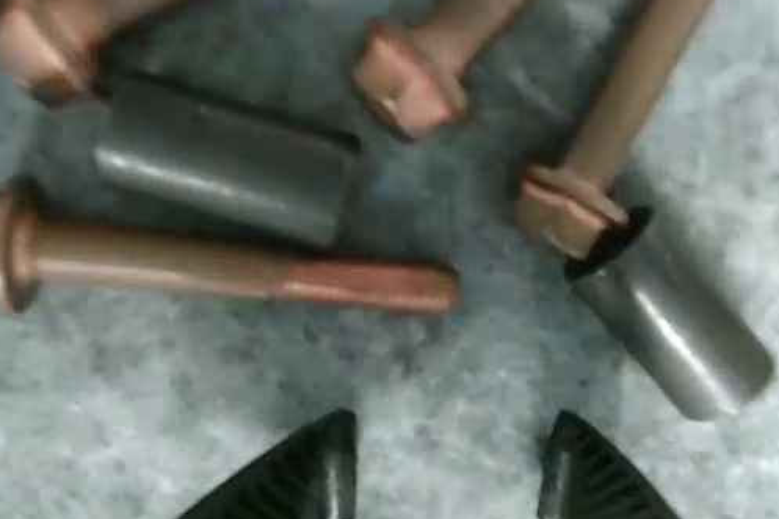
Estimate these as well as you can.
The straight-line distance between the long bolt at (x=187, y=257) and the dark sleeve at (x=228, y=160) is 1.8 centimetres.
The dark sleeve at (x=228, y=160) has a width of 1.7 centimetres.
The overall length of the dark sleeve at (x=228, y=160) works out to 3.6 centimetres.
